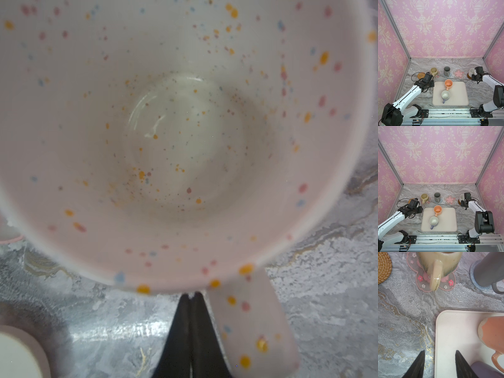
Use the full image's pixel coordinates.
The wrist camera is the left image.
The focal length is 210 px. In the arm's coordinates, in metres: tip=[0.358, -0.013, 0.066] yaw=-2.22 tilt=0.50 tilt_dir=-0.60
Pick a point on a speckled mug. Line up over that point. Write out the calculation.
Speckled mug: pixel (164, 131)
Where the gripper would land: (190, 264)
Gap right in the picture ≈ -0.016 m
Gap up in the picture ≈ 0.084 m
Picture right, in the arm's axes = (cos(yaw), sin(yaw)) = (cos(-2.22), sin(-2.22)) = (-0.605, -0.797)
Picture up, in the arm's axes = (-sin(yaw), cos(yaw)) = (0.797, -0.605)
Move = gap right × picture right + gap up × picture up = -0.016 × (-0.605, -0.797) + 0.084 × (0.797, -0.605) = (0.077, -0.038) m
Goal = tip + move = (0.358, -0.013) + (0.077, -0.038) = (0.435, -0.051) m
Length of the move = √(0.077² + (-0.038)²) = 0.086 m
Lined up to begin with (within 0.02 m)? 0.086 ≥ 0.02, so no
